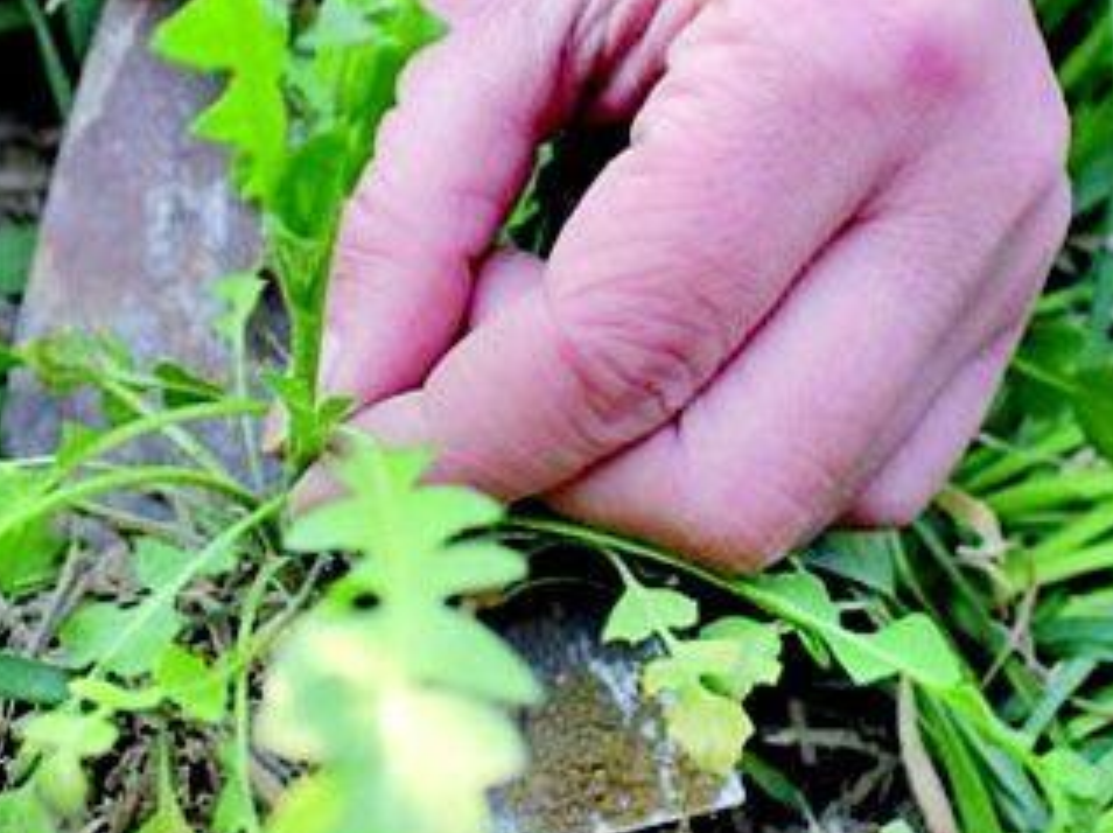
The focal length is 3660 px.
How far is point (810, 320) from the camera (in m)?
0.543
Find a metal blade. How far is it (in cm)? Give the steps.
Location: (166, 309)
Edges: (68, 127), (642, 827)
Size in pixels = √((642 - 68)² + (827 - 127)²) = 905 px
Actual size ≈ 15.0 cm
Depth = focal length × actual size / size in pixels = 3660 × 15.0 / 905 = 60.7 cm
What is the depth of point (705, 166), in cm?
52.3
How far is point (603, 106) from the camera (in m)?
0.563
